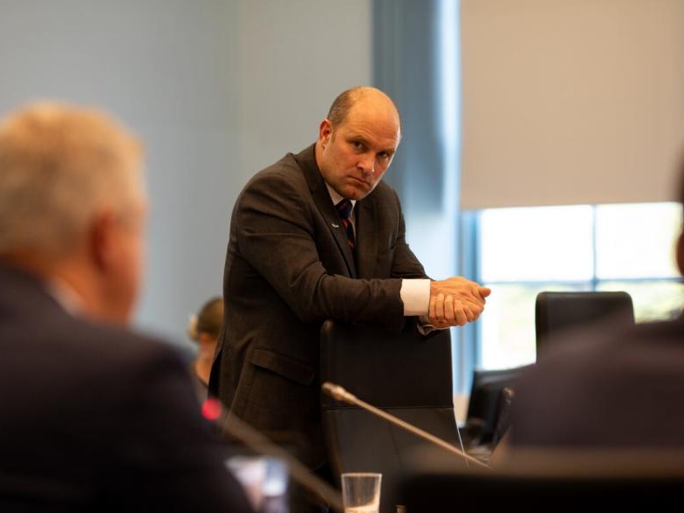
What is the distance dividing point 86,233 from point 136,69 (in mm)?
9917

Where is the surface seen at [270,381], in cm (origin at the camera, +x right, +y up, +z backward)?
(-18, -31, -585)

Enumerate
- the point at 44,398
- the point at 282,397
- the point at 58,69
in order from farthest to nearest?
the point at 58,69 > the point at 282,397 > the point at 44,398

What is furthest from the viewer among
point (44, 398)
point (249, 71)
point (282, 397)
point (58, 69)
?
point (249, 71)

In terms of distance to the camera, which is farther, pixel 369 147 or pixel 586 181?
pixel 586 181

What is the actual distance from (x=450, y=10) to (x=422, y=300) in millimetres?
7522

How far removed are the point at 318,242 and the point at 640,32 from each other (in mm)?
6525

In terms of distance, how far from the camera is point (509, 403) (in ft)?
17.5

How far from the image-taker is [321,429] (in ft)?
19.1

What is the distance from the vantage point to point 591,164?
1259 cm

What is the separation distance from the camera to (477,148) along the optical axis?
13.1 meters

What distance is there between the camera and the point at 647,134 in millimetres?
12388

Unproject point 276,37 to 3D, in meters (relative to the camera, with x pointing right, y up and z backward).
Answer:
(-0.38, 1.25, -13.57)

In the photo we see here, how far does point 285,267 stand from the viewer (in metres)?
5.90

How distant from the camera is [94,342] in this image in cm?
227

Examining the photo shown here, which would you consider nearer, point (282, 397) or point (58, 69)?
point (282, 397)

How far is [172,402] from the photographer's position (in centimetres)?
228

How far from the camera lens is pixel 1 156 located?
2483 millimetres

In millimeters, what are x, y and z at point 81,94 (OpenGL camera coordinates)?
(-1290, 802, -11721)

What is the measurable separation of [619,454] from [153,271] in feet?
34.1

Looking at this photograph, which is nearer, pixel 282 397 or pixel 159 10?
pixel 282 397

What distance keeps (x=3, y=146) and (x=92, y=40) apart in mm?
9495

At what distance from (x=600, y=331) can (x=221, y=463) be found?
0.41 m
